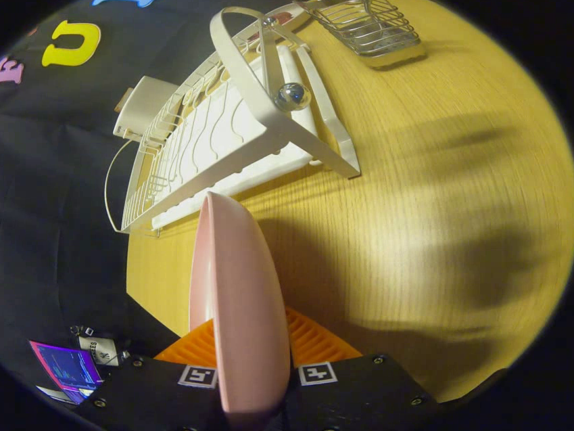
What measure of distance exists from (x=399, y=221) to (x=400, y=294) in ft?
0.153

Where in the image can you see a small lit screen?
[67,369]

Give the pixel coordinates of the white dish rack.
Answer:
(226, 132)

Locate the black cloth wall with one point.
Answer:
[36, 206]

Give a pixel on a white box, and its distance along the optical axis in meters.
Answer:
[143, 104], 0.414 meters

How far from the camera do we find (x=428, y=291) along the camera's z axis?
94mm

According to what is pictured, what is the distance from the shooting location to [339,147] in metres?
0.151

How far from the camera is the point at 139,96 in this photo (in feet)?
1.330

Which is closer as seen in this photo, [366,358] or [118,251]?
[366,358]

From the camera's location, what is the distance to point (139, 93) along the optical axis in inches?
15.98

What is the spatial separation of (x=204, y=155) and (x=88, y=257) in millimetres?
950

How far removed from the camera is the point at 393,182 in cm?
12.4

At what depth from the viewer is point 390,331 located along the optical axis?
0.099 metres

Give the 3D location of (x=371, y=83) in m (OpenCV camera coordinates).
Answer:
(0.074, -0.124, 0.143)

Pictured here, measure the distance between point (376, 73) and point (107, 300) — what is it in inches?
50.25

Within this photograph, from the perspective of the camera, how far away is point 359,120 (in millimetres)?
148

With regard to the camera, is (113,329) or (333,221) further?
(113,329)

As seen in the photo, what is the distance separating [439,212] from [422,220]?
12mm

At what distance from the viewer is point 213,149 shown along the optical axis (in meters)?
0.283

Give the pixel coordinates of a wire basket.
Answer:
(364, 24)

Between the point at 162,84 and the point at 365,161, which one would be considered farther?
the point at 162,84

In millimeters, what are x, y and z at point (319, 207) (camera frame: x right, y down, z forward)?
(23, -7, 156)

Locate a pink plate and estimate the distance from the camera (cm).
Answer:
[238, 302], 7.1 cm
